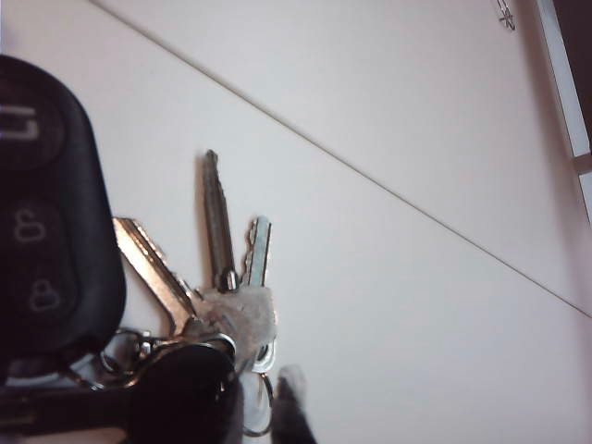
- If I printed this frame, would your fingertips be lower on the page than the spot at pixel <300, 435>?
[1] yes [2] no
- [2] no
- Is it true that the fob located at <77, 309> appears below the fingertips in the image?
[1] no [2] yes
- [1] no
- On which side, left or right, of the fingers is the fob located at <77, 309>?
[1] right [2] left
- [2] left
